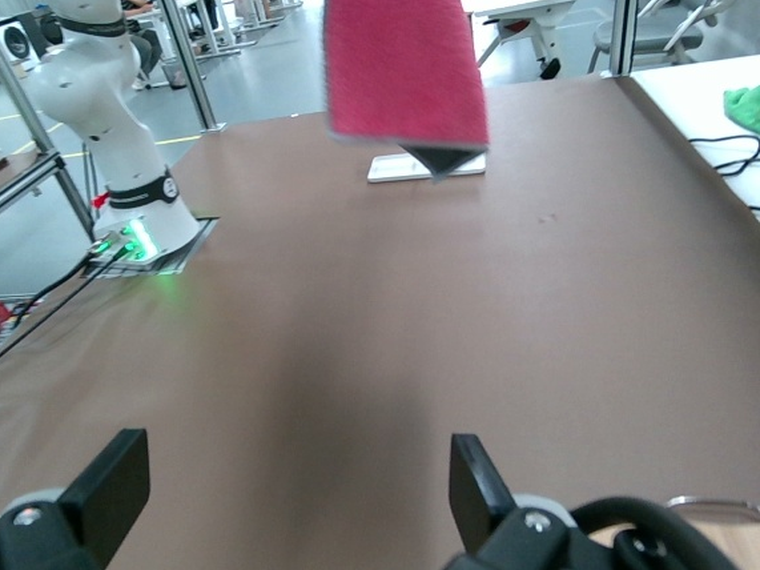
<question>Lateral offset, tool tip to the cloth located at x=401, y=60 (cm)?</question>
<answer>Best guess: 3.8 cm to the right.</answer>
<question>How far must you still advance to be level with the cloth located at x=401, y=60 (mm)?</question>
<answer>69 mm more.</answer>
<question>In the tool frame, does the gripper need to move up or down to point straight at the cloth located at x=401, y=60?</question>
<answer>Shift up.</answer>
